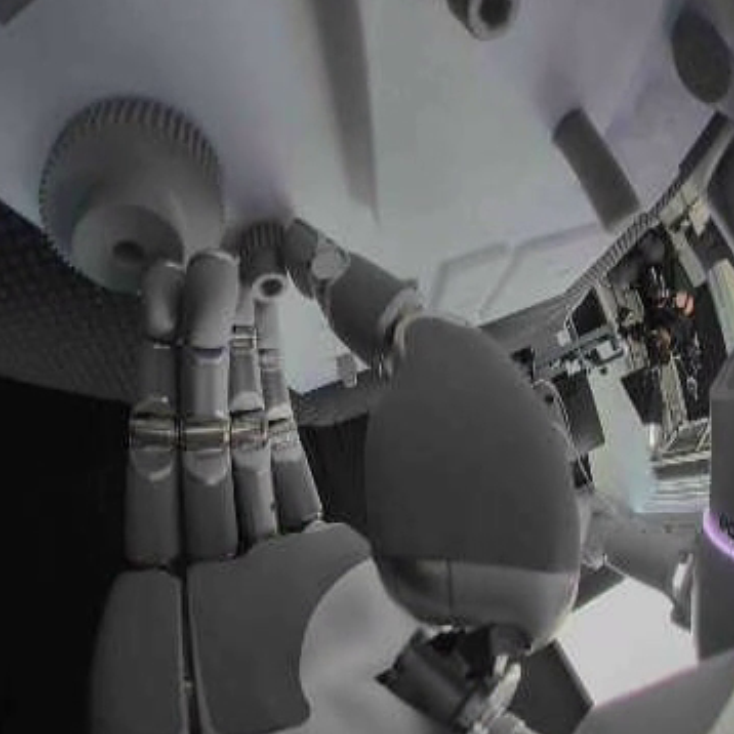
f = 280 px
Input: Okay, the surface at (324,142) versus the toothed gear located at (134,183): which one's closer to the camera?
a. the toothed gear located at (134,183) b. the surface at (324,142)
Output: a
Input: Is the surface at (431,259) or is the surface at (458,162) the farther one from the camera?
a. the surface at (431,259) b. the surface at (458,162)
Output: a
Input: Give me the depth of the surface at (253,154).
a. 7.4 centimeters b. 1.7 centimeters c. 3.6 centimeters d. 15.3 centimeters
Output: a
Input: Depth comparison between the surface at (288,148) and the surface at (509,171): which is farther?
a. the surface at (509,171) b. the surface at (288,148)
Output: a
